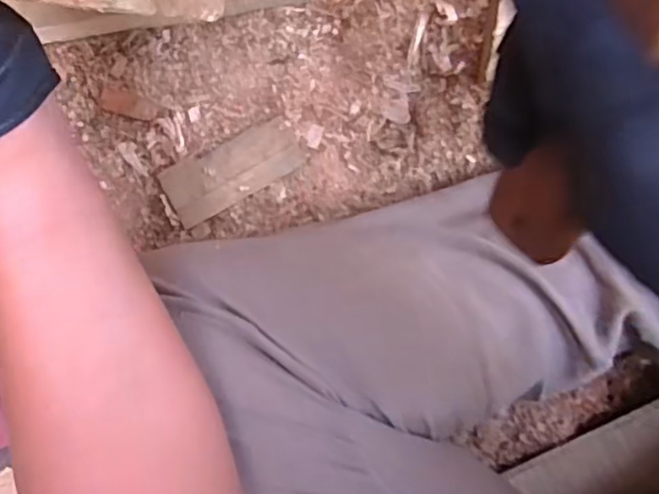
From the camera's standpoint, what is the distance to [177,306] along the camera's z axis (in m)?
0.37

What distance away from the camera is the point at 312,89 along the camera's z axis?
1.641ft

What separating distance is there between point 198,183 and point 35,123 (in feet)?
0.80

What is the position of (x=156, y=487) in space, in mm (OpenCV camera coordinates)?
(-78, 107, 294)

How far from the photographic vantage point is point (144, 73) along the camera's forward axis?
495 millimetres

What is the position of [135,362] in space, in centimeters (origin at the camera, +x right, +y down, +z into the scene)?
(-9.0, 5.3, 29.5)

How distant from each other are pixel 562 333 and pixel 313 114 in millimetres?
229

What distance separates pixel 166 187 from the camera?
1.673 ft

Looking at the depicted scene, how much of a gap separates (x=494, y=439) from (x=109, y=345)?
1.206 feet

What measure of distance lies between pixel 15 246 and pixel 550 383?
1.151 ft

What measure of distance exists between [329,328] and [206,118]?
0.21 metres

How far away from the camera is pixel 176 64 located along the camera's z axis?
0.51 meters

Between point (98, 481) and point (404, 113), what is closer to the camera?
point (98, 481)

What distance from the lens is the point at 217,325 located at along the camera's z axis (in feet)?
1.21

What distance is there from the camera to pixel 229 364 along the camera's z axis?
1.203 ft

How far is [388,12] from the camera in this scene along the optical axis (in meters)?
0.49

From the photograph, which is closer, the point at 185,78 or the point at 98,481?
the point at 98,481

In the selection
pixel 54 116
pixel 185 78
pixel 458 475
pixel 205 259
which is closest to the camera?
pixel 54 116

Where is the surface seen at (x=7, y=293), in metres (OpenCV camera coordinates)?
(-0.140, 0.021, 0.267)

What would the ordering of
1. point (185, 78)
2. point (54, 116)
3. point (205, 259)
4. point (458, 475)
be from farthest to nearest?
1. point (185, 78)
2. point (458, 475)
3. point (205, 259)
4. point (54, 116)

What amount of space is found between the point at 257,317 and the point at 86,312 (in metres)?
0.12

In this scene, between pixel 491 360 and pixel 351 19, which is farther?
pixel 351 19

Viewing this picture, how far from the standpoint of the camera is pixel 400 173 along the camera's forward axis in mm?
509
